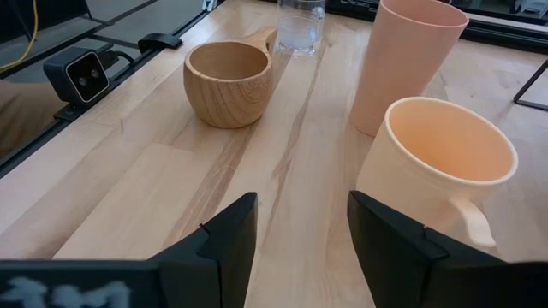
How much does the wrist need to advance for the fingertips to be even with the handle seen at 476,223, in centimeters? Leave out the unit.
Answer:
3.4
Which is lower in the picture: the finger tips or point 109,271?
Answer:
Point 109,271.
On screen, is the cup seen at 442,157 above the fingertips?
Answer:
Yes.
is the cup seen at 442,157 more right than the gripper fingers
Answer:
Yes.
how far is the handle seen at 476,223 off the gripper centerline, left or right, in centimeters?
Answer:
10.1 right
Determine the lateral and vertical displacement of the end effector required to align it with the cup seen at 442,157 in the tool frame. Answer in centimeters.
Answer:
12.7 right / 2.6 down
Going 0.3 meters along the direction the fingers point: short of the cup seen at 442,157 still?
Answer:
No.
